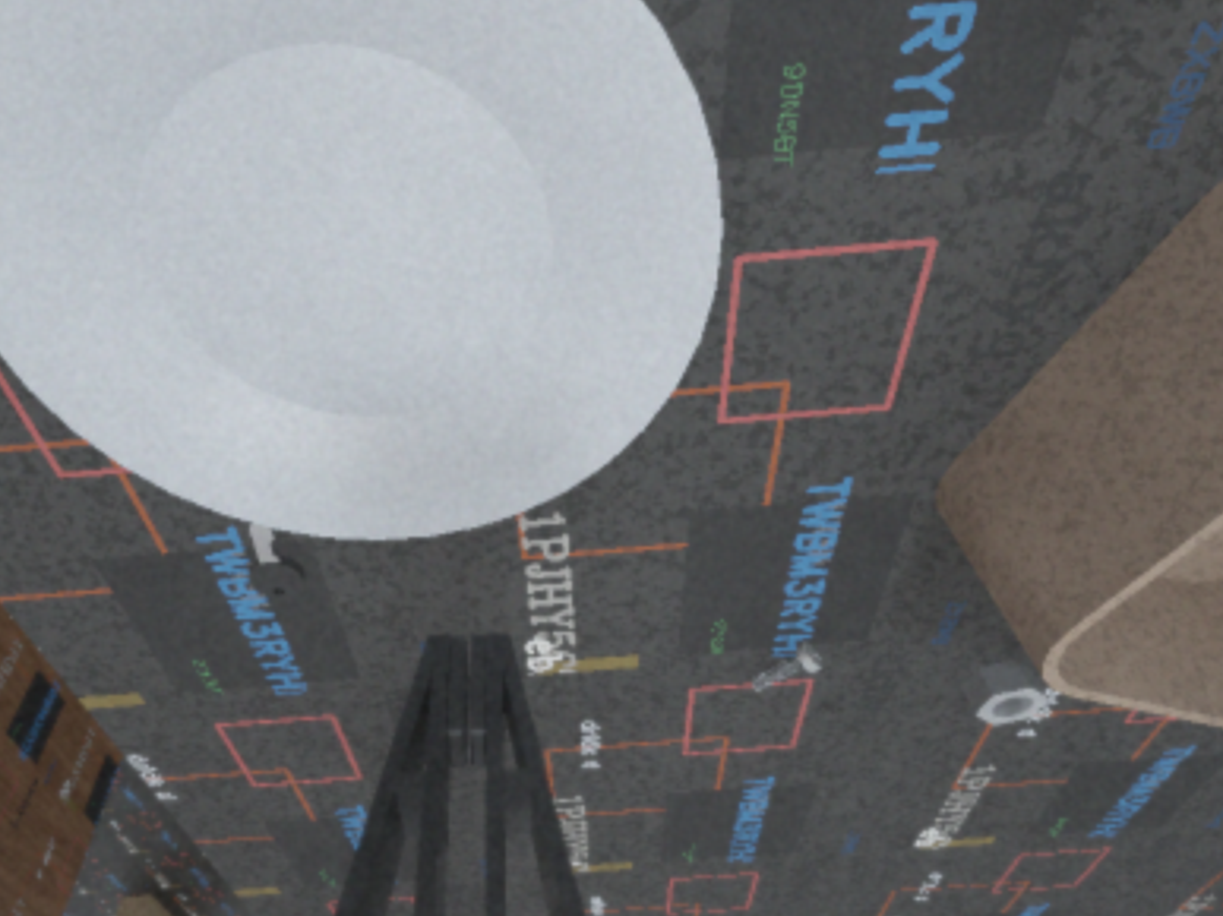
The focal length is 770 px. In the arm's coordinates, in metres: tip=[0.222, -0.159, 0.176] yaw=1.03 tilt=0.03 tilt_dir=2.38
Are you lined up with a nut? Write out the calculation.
Nut: pixel (1003, 683)
Where the gripper would land: (477, 285)
Error right in the image ≈ 0.213 m
Error up in the image ≈ -0.192 m
Image right, in the arm's axes = (cos(yaw), sin(yaw)) = (cos(1.03), sin(1.03)) = (0.515, 0.857)
Image up, in the arm's axes = (-sin(yaw), cos(yaw)) = (-0.857, 0.515)
Move = error right * image right + error up * image up = 0.213 * (0.515, 0.857) + (-0.192) * (-0.857, 0.515) = (0.274, 0.084) m
New position = tip + move = (0.222, -0.159) + (0.274, 0.084) = (0.496, -0.075) m
Distance to move = sqrt(0.274^2 + 0.084^2) = 0.287 m
Lined up (within 0.02 m)? 0.287 >= 0.02, so no
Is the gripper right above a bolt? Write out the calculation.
Bolt: pixel (801, 658)
Where the gripper would land: (477, 285)
Error right in the image ≈ 0.124 m
Error up in the image ≈ -0.171 m
Image right, in the arm's axes = (cos(yaw), sin(yaw)) = (cos(1.03), sin(1.03)) = (0.515, 0.857)
Image up, in the arm's axes = (-sin(yaw), cos(yaw)) = (-0.857, 0.515)
Move = error right * image right + error up * image up = 0.124 * (0.515, 0.857) + (-0.171) * (-0.857, 0.515) = (0.210, 0.018) m
New position = tip + move = (0.222, -0.159) + (0.210, 0.018) = (0.432, -0.141) m
Distance to move = sqrt(0.210^2 + 0.018^2) = 0.211 m
Lined up (within 0.02 m)? 0.211 >= 0.02, so no
